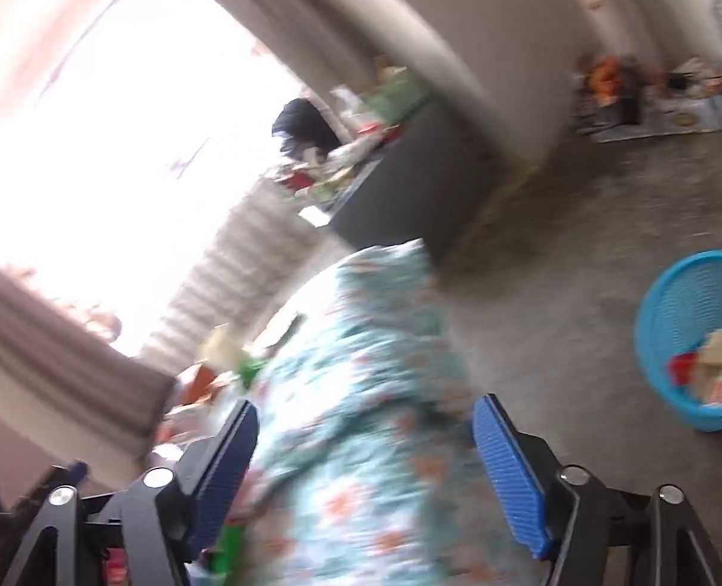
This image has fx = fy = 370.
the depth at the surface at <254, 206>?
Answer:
About 235 centimetres.
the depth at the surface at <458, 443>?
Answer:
About 36 centimetres.
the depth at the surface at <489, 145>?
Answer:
About 126 centimetres.
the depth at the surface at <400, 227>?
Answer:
About 121 centimetres.
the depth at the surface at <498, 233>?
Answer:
About 112 centimetres.
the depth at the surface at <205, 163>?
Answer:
About 215 centimetres.
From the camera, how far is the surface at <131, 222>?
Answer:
About 212 centimetres.
